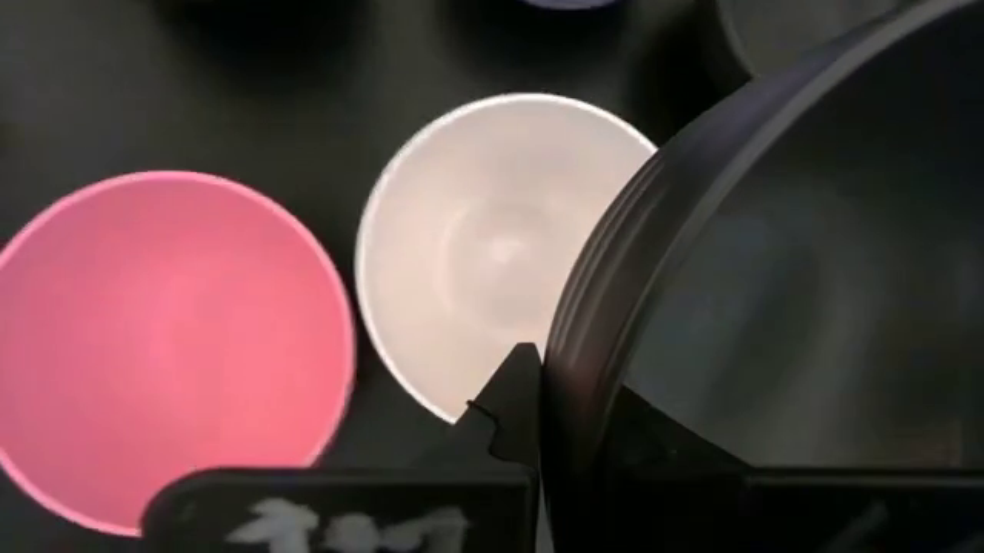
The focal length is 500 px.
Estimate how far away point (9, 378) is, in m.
0.200
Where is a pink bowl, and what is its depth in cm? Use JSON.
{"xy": [179, 344], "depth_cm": 25.6}
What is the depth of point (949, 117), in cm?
10.4
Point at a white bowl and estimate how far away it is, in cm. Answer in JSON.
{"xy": [500, 183], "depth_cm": 25.2}
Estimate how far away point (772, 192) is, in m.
0.118
